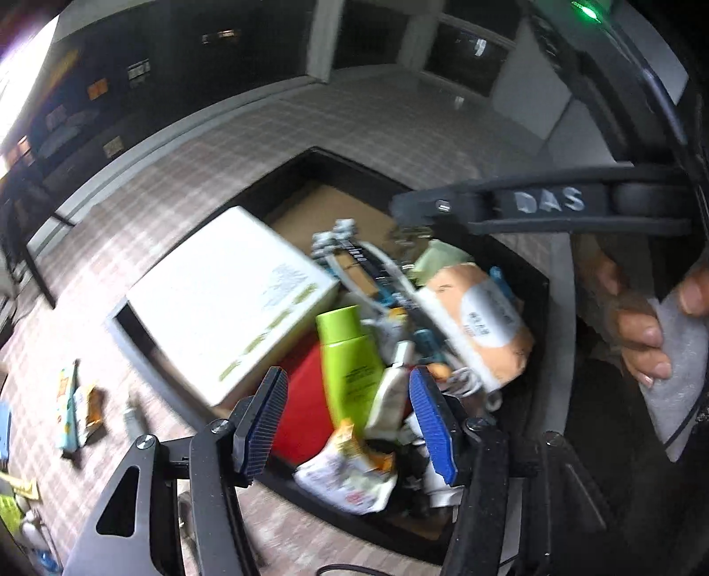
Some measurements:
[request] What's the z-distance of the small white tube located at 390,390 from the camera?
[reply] 17.0 centimeters
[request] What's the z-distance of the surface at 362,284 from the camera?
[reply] 22.9 centimeters
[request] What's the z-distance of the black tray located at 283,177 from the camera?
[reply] 30.3 centimeters
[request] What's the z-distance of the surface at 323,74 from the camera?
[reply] 61.2 centimeters
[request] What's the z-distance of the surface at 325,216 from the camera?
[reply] 31.6 centimeters
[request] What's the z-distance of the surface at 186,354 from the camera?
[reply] 15.9 centimeters
